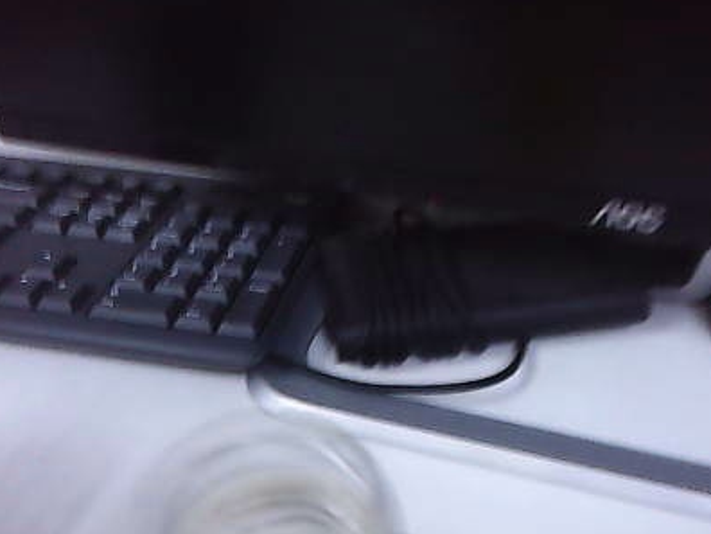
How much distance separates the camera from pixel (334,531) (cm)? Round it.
30 cm

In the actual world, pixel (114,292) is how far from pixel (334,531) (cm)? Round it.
15 cm

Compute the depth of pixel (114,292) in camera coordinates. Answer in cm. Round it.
37 cm

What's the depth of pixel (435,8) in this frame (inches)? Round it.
11 in

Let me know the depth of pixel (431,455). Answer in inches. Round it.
13 in

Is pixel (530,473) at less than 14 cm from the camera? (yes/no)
no

